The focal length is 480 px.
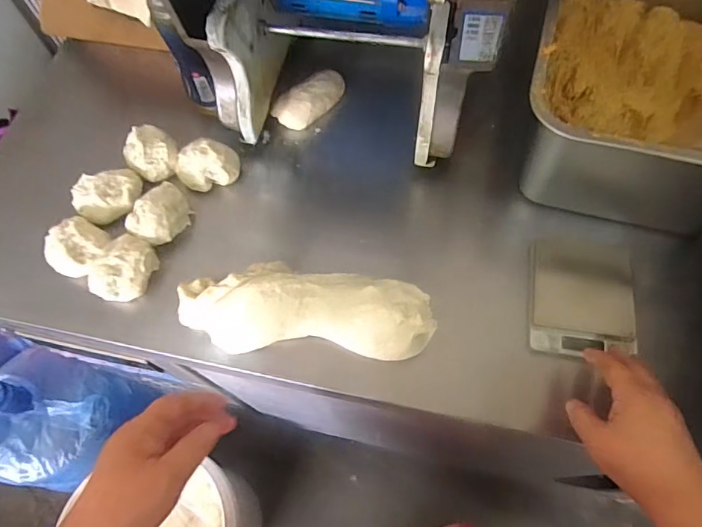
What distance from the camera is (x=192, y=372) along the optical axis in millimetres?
718

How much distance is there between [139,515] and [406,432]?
2.471 feet

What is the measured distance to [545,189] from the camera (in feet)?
1.76

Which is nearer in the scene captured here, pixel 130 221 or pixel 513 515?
pixel 130 221

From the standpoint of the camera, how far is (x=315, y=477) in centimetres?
116.5

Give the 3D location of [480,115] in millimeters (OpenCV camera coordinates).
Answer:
(188, -215, 698)

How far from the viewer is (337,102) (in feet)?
2.12

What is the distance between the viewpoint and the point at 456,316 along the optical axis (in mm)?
833

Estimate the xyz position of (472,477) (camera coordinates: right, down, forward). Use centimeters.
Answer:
(31.0, 54.4, 122.1)

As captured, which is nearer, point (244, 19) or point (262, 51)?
point (244, 19)

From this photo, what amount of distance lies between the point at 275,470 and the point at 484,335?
0.64 m

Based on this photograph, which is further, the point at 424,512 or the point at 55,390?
the point at 424,512

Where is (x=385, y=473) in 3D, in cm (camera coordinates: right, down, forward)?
(8.5, 51.8, 118.5)

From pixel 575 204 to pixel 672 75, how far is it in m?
0.21

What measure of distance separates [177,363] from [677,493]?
59.6 centimetres

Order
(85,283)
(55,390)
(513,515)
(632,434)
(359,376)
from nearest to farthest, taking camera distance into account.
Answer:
(632,434) → (85,283) → (359,376) → (55,390) → (513,515)

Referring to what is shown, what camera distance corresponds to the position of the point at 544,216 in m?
0.57

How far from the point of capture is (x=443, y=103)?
52.1cm

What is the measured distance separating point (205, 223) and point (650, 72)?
0.57m

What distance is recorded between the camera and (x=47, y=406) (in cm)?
89.2

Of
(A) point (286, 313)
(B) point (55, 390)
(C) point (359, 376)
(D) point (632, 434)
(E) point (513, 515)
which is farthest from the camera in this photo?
(E) point (513, 515)

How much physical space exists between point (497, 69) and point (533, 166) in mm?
212

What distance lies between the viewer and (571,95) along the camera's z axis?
1.820 feet
